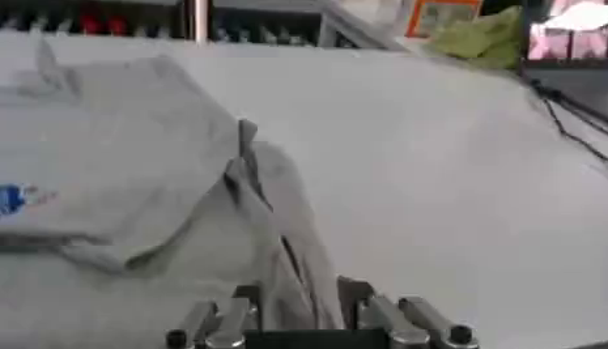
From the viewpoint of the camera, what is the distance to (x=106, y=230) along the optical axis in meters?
0.285

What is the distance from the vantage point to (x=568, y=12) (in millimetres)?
782

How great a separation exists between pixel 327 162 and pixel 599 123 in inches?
17.68

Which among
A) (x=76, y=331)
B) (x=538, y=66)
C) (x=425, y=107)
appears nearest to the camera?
(x=76, y=331)

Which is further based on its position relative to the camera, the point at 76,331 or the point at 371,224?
the point at 371,224

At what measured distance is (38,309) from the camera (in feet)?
0.746

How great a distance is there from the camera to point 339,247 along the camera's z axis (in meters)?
0.312

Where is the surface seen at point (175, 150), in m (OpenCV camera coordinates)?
(-0.116, -0.021, 0.391)

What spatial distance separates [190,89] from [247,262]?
296 mm

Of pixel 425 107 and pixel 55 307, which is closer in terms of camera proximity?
pixel 55 307

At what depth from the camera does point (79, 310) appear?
230 mm

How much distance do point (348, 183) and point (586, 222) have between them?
0.217 metres

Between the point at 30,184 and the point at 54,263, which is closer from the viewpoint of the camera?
the point at 54,263

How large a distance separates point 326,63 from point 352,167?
0.313 m

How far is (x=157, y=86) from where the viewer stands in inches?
20.02

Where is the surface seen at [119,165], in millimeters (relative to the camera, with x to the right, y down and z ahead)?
(-154, -7, 358)

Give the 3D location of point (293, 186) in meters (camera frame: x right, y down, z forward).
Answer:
(-0.009, 0.010, 0.368)

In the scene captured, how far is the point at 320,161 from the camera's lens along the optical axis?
16.45 inches

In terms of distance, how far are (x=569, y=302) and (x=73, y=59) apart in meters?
0.584

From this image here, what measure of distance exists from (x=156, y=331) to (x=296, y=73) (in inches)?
18.04

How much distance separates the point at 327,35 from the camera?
1.315 meters

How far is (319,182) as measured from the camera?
38.5cm

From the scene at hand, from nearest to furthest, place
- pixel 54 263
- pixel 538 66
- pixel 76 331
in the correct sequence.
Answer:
pixel 76 331 → pixel 54 263 → pixel 538 66
